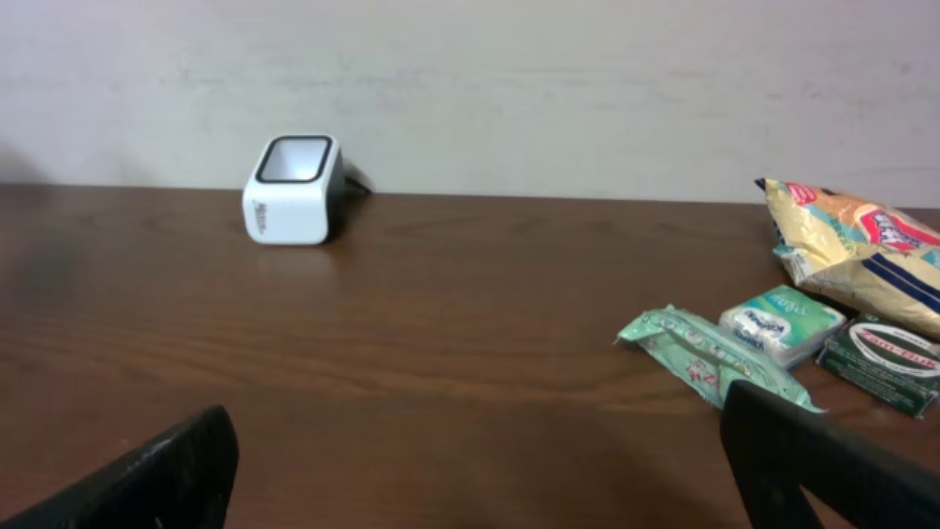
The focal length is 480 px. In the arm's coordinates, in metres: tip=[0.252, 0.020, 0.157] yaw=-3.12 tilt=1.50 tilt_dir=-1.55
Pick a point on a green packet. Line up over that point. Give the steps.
Green packet: at (702, 354)
Where the gripper would land: below the picture
Error right in the picture: about 0.150 m
Error up in the picture: about 0.170 m
Picture right, in the arm's axes = (cos(yaw), sin(yaw)) = (cos(-3.12), sin(-3.12)) = (-1.000, -0.022)
Picture up, in the arm's axes = (-sin(yaw), cos(yaw)) = (0.022, -1.000)
Move = error right * picture right + error up * picture up = 0.150 * (-1.000, -0.022) + 0.170 * (0.022, -1.000) = (-0.146, -0.173) m
Goal = tip + move = (0.252, 0.020) + (-0.146, -0.173) = (0.106, -0.153) m
Distance to move = sqrt((-0.146)^2 + (-0.173)^2) = 0.226 m
Lined up before moving (within 0.02 m)? 0.226 >= 0.02, so no
